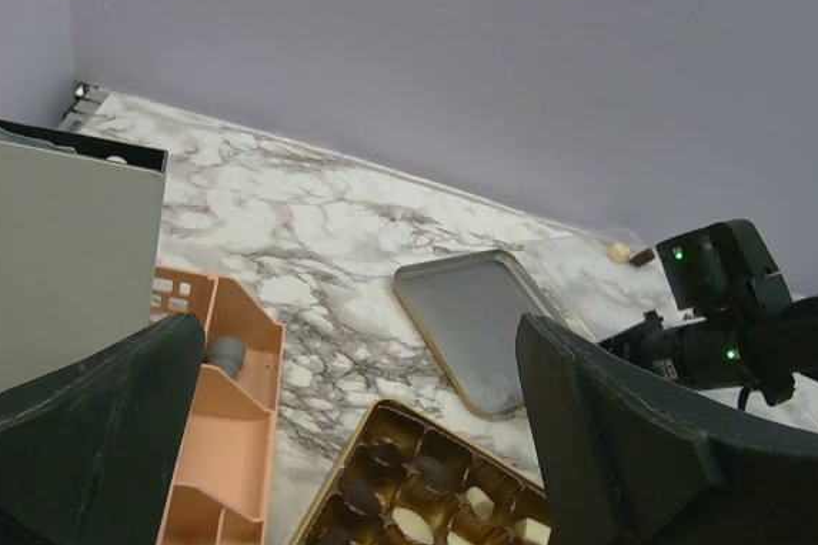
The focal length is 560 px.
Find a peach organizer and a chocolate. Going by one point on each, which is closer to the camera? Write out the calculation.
Peach organizer: at (211, 532), depth ≈ 34.8 cm
Chocolate: at (433, 472), depth ≈ 42.5 cm
Depths: 34.8 < 42.5
Closer to the camera: peach organizer
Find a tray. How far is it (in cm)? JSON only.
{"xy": [466, 301], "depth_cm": 63.4}
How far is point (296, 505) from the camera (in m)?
0.417
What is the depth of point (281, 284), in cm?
56.4
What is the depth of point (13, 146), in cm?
16.8
